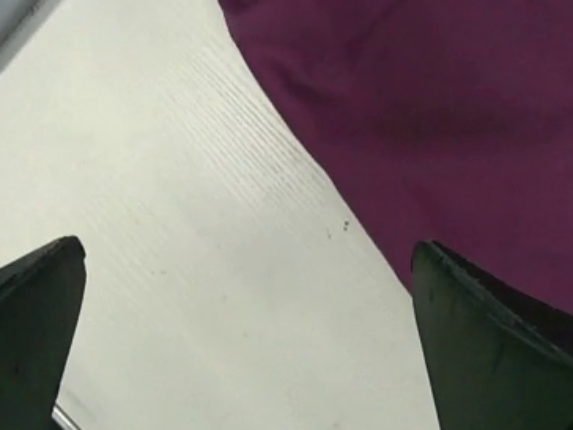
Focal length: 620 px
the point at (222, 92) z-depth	12 inches.
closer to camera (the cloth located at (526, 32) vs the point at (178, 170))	The cloth located at (526, 32).
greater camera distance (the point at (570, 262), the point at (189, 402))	The point at (189, 402).
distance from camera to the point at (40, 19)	13 inches.
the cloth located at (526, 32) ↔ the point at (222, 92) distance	6 inches.
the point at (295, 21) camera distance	11 inches.
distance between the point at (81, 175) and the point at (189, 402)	6 inches.
